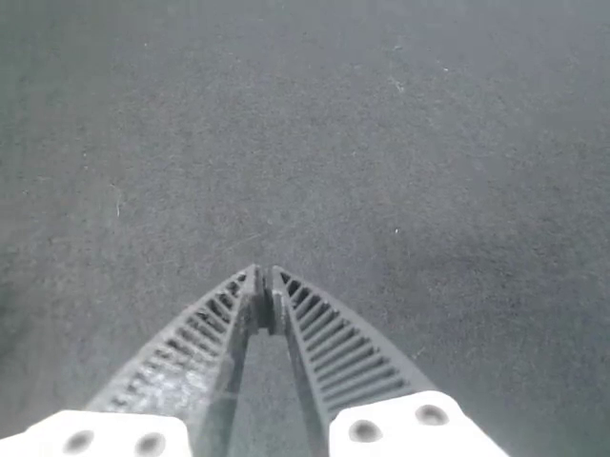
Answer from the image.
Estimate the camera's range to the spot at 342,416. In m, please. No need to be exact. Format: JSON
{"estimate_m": 0.08}
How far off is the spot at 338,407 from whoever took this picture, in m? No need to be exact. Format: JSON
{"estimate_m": 0.08}
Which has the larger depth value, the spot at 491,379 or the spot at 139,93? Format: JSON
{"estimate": "spot at 139,93"}
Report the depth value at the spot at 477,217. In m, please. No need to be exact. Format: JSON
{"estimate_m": 0.20}
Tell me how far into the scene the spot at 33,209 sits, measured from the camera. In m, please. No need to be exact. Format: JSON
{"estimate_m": 0.23}
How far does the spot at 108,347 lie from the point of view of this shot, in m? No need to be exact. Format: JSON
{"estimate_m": 0.20}
